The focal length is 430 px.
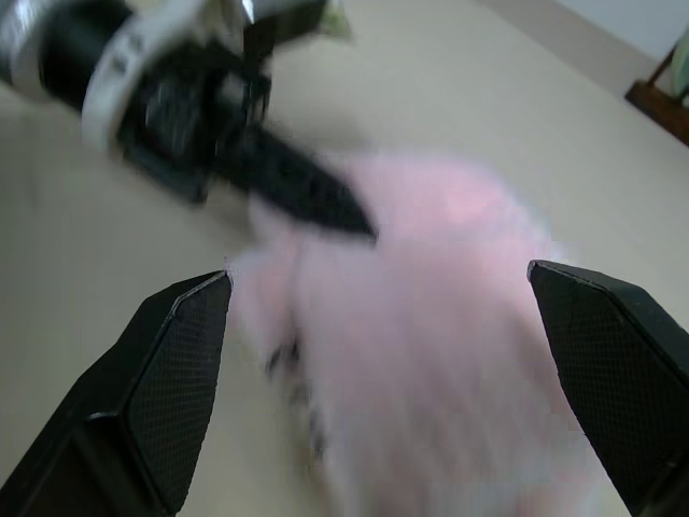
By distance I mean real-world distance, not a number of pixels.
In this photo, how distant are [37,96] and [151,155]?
5.4 centimetres

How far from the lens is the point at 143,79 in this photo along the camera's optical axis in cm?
14.9

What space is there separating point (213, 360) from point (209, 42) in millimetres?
129

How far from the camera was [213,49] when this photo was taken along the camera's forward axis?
0.161m

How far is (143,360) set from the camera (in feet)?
0.205

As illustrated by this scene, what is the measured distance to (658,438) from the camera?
6.3 cm

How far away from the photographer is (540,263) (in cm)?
10.3

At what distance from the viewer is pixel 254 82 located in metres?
0.168

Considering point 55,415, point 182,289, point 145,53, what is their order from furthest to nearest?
point 145,53
point 182,289
point 55,415

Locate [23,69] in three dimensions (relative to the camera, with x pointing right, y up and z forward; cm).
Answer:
(-11.4, 6.8, 15.2)

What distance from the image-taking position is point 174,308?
0.238ft

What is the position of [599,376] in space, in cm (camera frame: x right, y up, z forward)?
(4.7, -2.2, 7.7)

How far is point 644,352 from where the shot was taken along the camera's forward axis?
0.213 ft

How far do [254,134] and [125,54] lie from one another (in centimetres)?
5.1

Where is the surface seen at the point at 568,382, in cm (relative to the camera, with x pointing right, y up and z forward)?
(4.8, -2.6, 8.7)

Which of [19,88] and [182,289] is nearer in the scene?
[182,289]

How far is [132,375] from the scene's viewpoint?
0.198 feet

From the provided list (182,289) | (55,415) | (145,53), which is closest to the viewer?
(55,415)

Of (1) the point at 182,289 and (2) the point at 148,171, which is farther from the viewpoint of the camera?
(2) the point at 148,171

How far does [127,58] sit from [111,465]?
0.448 feet

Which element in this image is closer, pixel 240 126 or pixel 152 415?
pixel 152 415

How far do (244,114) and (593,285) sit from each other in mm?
137
